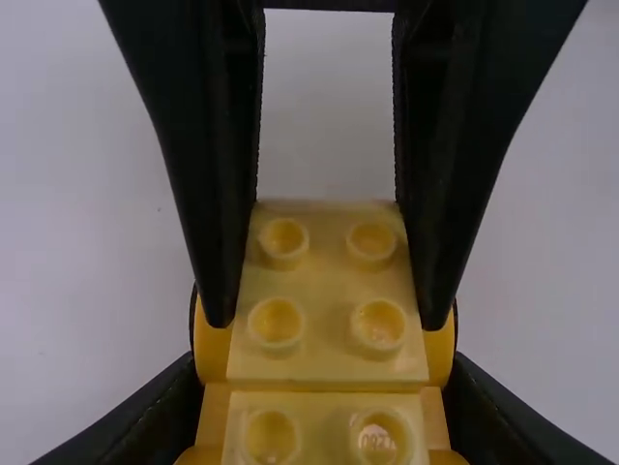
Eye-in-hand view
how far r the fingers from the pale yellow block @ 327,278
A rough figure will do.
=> About 0.04 meters from the pale yellow block @ 327,278.
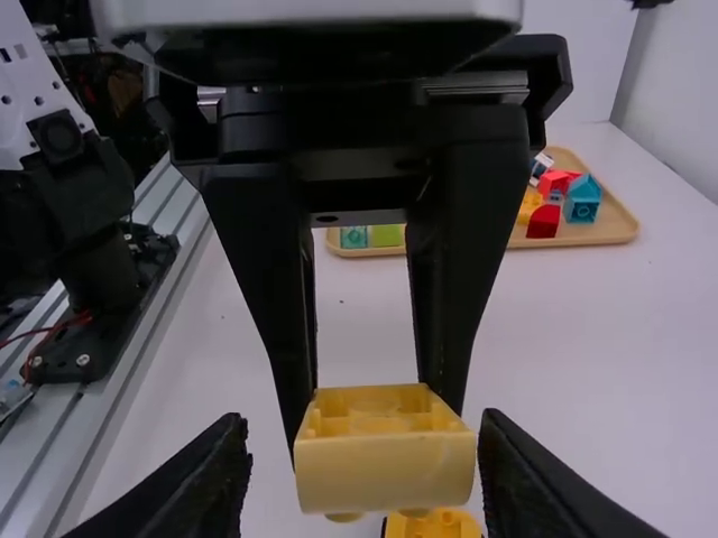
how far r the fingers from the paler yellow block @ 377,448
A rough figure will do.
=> About 0.02 meters from the paler yellow block @ 377,448.
